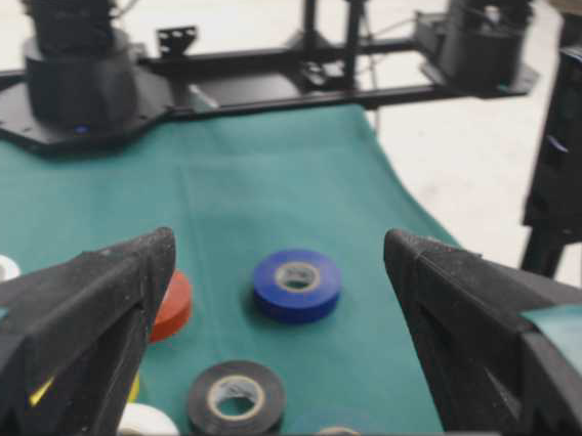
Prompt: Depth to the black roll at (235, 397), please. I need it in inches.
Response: Roughly 18.4 inches.

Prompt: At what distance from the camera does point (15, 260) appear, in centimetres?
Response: Roughly 58.3 centimetres from the viewpoint.

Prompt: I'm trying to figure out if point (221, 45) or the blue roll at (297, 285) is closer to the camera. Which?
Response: It looks like the blue roll at (297, 285) is nearer.

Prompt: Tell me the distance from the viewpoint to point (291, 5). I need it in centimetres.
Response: Point (291, 5) sits about 308.7 centimetres away.

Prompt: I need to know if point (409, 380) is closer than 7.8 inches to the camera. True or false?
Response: false

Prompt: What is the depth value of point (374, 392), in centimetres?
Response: Looks like 47.8 centimetres.

